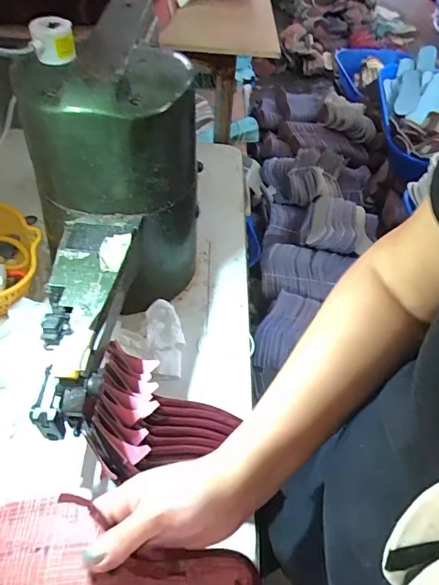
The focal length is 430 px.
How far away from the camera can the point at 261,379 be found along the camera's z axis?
120.5cm

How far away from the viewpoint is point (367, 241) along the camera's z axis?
58.80 inches

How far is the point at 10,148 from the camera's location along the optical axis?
830 mm

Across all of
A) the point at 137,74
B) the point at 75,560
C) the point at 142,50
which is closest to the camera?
the point at 75,560

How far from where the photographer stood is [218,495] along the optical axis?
0.32 meters

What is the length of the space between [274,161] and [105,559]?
5.271 ft

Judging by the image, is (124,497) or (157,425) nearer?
(124,497)

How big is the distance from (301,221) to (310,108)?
34.58 inches

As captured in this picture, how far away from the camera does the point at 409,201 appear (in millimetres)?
1291

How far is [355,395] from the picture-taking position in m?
0.36

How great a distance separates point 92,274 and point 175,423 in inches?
7.38

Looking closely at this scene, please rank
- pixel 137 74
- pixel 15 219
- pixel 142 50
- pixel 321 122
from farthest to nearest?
pixel 321 122 → pixel 15 219 → pixel 142 50 → pixel 137 74

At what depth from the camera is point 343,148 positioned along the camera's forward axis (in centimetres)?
200.9

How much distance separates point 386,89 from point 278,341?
3.940 feet

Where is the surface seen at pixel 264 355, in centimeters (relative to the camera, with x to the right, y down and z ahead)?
(12.5, 17.7, 121.4)

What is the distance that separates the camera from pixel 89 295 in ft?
1.47

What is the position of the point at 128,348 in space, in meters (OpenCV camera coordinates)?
(-0.125, 0.076, 0.595)

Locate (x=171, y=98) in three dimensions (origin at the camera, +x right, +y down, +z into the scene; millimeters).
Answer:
(-52, -207, 462)

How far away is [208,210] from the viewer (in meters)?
0.93

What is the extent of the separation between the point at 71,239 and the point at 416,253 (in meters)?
0.36

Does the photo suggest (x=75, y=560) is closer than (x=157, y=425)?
Yes

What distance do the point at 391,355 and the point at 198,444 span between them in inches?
9.18

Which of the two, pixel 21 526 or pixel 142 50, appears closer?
pixel 21 526
